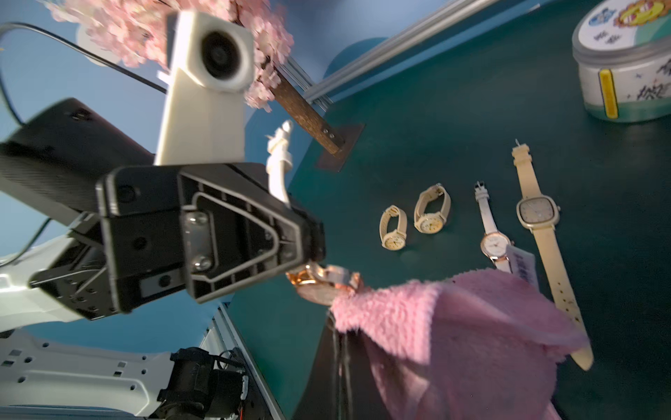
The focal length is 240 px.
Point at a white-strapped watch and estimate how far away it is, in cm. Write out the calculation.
Pixel: (430, 223)
Edges: (423, 233), (440, 184)
Size in the image = √((440 − 423)² + (233 − 184)²) = 52 px
Real size ≈ 7.6 cm
Distance from the camera = focal length × real size / size in the image = 240 × 7.6 / 52 = 35.1 cm
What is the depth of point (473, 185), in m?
0.333
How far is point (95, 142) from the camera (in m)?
0.150
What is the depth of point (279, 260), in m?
0.101
